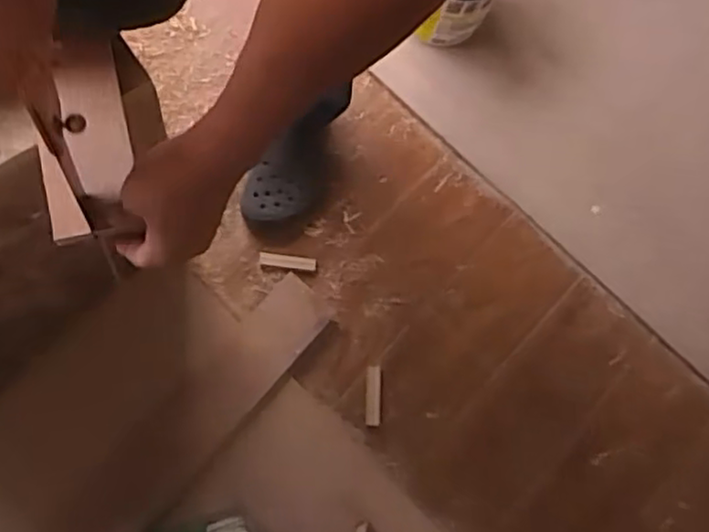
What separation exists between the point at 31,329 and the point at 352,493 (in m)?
0.54

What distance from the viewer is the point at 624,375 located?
111.4cm

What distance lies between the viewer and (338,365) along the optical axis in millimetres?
1034

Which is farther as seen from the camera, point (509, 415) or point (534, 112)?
point (534, 112)

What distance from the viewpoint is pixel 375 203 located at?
110.7 centimetres

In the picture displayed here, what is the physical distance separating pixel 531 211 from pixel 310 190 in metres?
0.37

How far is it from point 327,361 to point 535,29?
2.280 ft

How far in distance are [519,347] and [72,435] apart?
27.28 inches

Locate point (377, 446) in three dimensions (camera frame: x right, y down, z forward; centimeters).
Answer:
(3.3, 26.9, 101.2)

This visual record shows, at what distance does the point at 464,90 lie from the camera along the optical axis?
1214 millimetres

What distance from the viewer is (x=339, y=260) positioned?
3.503ft

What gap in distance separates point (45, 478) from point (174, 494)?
7.17 inches

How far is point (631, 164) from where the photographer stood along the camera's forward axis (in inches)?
46.66

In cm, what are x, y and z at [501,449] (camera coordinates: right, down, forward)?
(21.9, 27.7, 104.6)

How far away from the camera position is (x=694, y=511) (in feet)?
3.61

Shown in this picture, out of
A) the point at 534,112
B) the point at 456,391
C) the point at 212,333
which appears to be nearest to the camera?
the point at 212,333

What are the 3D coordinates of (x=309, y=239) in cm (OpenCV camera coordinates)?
(-7.3, -4.2, 106.7)

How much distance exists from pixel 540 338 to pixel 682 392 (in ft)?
0.78

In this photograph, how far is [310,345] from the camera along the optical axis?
3.371ft

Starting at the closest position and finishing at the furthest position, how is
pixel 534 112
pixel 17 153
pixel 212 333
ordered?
1. pixel 17 153
2. pixel 212 333
3. pixel 534 112

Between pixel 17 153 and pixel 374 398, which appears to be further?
pixel 374 398

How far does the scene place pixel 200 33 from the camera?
1.12 m

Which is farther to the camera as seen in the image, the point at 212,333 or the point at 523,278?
the point at 523,278
